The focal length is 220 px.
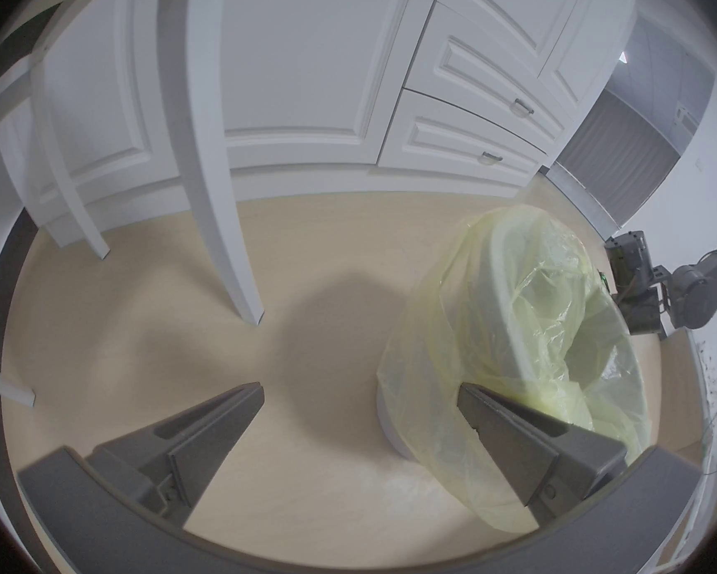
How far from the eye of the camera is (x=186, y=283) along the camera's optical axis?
0.294 m

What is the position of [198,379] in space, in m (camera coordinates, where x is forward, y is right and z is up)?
(0.230, -0.208, -0.123)

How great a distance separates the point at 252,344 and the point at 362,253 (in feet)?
0.831

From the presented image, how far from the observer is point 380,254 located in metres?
0.425

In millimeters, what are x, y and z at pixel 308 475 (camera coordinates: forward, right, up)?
(204, -60, -226)

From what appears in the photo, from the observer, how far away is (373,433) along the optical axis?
9.81 inches

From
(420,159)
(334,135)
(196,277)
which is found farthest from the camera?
(420,159)

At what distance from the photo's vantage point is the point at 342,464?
0.722 ft

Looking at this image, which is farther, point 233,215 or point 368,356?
point 368,356

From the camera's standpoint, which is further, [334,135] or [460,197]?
[460,197]

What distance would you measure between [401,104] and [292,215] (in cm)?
32.1

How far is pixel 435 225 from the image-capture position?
0.528m

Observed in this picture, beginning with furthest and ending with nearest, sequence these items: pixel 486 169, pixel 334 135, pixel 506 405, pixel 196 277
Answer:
1. pixel 486 169
2. pixel 334 135
3. pixel 196 277
4. pixel 506 405

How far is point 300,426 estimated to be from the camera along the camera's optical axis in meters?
0.235

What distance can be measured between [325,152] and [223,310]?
1.147ft

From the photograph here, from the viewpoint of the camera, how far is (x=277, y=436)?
22.1 cm

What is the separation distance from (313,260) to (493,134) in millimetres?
612

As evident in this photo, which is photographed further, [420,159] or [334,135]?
[420,159]

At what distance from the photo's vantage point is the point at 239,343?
271 millimetres

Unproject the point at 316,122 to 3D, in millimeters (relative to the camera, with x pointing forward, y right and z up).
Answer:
(329, -77, 299)

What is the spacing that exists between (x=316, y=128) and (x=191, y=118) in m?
0.334

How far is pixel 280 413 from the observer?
9.38 inches

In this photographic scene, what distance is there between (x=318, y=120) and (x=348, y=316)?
0.352 meters
